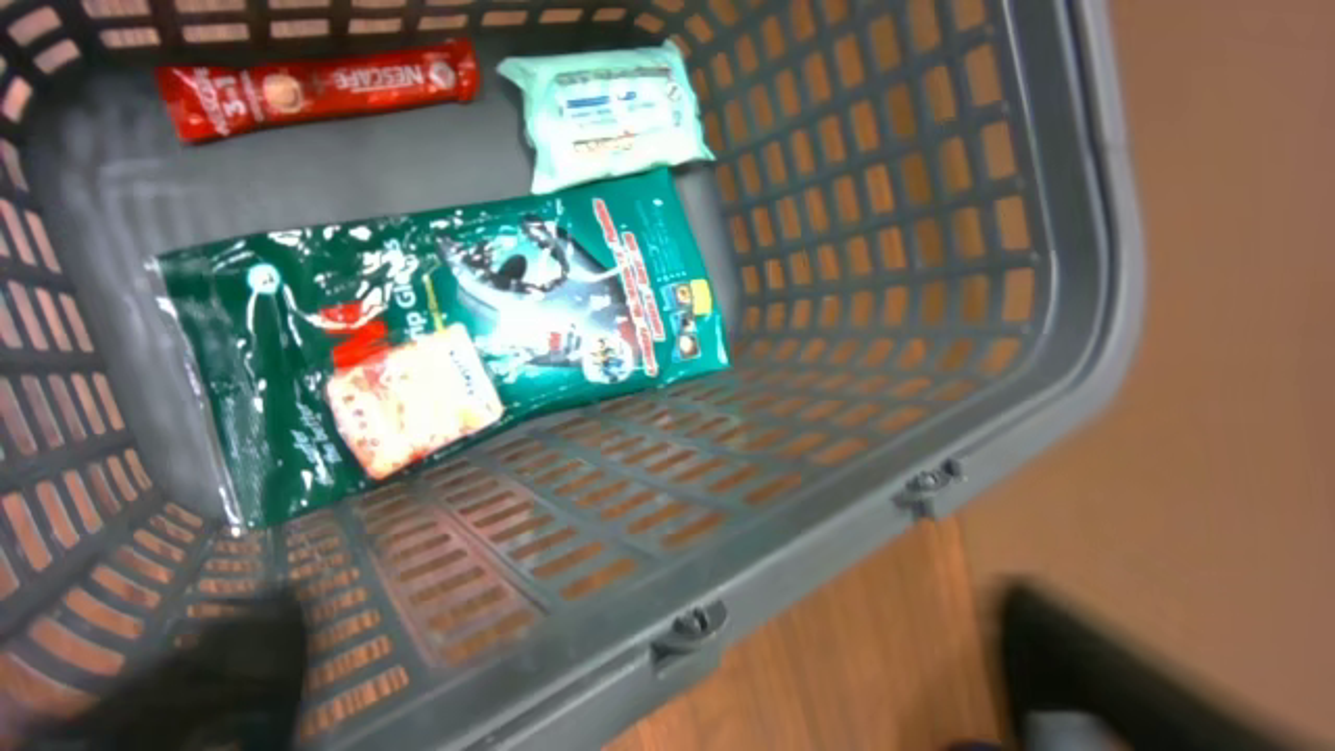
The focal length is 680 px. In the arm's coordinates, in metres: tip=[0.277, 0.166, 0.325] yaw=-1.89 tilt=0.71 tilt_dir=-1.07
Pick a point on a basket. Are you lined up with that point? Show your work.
Basket: pixel (535, 585)
Spot straight below the gripper: (380, 463)
Gap right in the picture ~ 0.024 m
Gap up in the picture ~ -0.026 m
Picture right, in the arm's axes = (cos(yaw), sin(yaw)) = (cos(-1.89), sin(-1.89)) = (-0.314, -0.949)
Picture up, in the arm's axes = (-sin(yaw), cos(yaw)) = (0.949, -0.314)
Move = gap right * picture right + gap up * picture up = 0.024 * (-0.314, -0.949) + (-0.026) * (0.949, -0.314) = (-0.032, -0.015) m
New position = tip + move = (0.277, 0.166) + (-0.032, -0.015) = (0.245, 0.151) m
Length of the move = sqrt((-0.032)**2 + (-0.015)**2) = 0.035 m
Lined up (within 0.02 m)? 0.035 >= 0.02, so no
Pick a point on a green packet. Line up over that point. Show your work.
Green packet: pixel (391, 332)
Spot straight below the gripper: (380, 463)
Gap right in the picture ~ 0.005 m
Gap up in the picture ~ 0.067 m
Picture right, in the arm's axes = (cos(yaw), sin(yaw)) = (cos(-1.89), sin(-1.89)) = (-0.314, -0.949)
Picture up, in the arm's axes = (-sin(yaw), cos(yaw)) = (0.949, -0.314)
Move = gap right * picture right + gap up * picture up = 0.005 * (-0.314, -0.949) + 0.067 * (0.949, -0.314) = (0.062, -0.026) m
New position = tip + move = (0.277, 0.166) + (0.062, -0.026) = (0.339, 0.140) m
Length of the move = sqrt(0.062**2 + (-0.026)**2) = 0.067 m
Already lined up (within 0.02 m)? 0.067 >= 0.02, so no
